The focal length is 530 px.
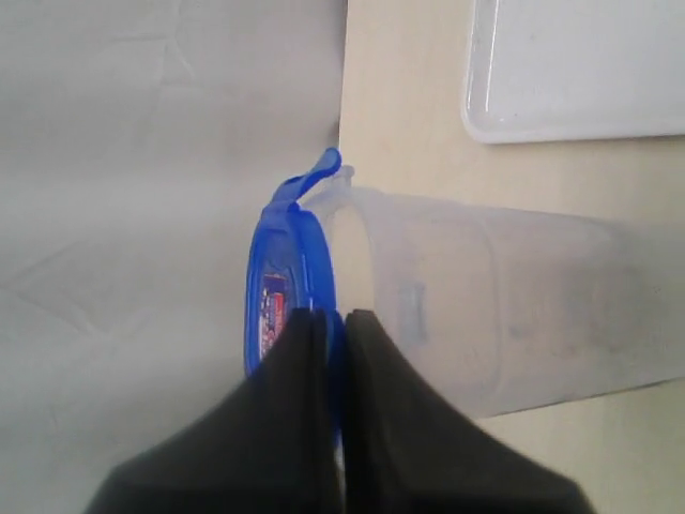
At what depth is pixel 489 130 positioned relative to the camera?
0.34 m

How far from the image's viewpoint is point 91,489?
485 mm

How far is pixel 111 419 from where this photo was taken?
1.609 feet

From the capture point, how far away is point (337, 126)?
0.56 metres

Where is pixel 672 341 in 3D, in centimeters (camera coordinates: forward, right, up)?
(23.1, 14.4, -4.7)

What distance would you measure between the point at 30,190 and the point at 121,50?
5.72 inches

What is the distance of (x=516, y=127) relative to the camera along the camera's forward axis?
323 millimetres

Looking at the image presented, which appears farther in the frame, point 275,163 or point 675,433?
point 275,163

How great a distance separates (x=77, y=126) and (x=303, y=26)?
238 mm

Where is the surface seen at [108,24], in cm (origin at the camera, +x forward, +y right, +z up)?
(47.1, -20.5, 18.5)

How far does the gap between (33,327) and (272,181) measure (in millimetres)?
250

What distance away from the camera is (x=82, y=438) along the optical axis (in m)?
0.48

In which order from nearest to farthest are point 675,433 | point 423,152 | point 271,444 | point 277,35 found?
1. point 271,444
2. point 675,433
3. point 423,152
4. point 277,35

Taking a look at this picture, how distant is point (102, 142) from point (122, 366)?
0.20 meters

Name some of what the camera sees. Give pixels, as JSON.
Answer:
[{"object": "clear container", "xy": [503, 311]}]

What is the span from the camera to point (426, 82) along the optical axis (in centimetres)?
42.6

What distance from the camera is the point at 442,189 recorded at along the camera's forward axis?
0.41m

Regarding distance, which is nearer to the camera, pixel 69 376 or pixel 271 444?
pixel 271 444
